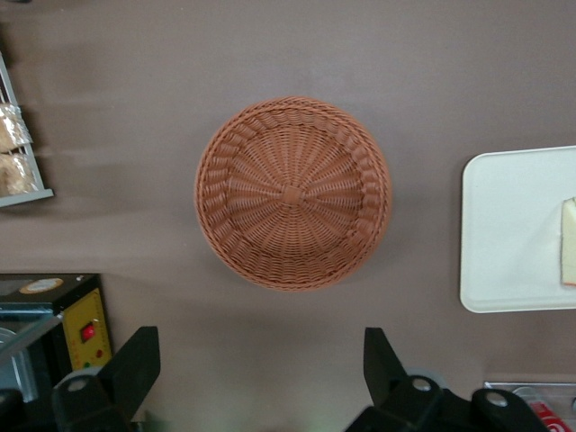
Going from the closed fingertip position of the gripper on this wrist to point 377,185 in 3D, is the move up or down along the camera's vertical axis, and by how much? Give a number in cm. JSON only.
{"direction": "up", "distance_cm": 10.3}

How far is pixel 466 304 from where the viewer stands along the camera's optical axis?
58.4cm

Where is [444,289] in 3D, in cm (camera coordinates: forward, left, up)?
(58.8, -26.0, -11.6)

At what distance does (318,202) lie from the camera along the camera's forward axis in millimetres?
557

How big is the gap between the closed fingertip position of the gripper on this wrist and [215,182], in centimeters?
41.4

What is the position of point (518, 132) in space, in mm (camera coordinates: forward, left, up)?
(519, -342, 132)

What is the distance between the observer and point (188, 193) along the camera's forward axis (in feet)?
1.924

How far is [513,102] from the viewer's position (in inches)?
20.07

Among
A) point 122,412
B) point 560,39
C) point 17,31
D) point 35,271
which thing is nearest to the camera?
point 122,412

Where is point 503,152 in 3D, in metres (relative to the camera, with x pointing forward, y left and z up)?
(0.524, -0.322, 0.103)

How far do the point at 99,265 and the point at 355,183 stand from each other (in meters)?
0.480

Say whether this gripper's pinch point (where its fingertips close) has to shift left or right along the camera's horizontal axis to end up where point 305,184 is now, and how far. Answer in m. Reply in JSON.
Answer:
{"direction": "right", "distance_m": 0.036}

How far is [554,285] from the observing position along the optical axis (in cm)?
56.8

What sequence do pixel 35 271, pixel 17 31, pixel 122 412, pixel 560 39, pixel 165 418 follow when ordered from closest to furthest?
pixel 122 412, pixel 560 39, pixel 17 31, pixel 35 271, pixel 165 418

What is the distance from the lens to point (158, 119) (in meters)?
0.561

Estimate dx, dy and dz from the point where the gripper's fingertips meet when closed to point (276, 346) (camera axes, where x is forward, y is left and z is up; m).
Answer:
(0.479, 0.013, -0.180)

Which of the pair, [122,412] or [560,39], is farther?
[560,39]

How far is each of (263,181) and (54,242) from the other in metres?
0.406

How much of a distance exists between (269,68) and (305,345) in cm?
47.4

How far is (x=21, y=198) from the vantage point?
1.799 ft

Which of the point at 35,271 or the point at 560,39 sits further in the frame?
the point at 35,271

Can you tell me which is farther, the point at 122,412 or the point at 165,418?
the point at 165,418

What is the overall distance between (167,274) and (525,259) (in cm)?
60.5

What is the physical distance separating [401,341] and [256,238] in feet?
1.038

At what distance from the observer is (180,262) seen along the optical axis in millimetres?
619

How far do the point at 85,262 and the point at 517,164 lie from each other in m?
0.745

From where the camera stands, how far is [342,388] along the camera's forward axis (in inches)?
25.63
